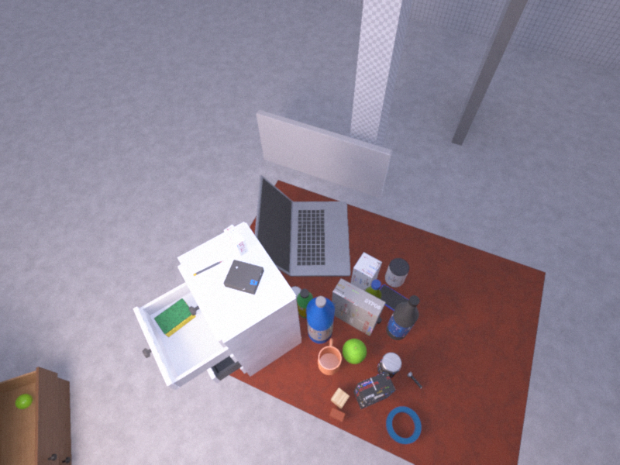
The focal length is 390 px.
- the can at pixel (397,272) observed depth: 1.40 m
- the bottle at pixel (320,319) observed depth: 1.18 m
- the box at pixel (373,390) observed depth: 1.15 m
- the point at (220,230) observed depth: 2.48 m
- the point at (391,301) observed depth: 1.46 m
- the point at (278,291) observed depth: 1.02 m
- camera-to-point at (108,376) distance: 2.03 m
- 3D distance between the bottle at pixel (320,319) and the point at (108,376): 1.47 m
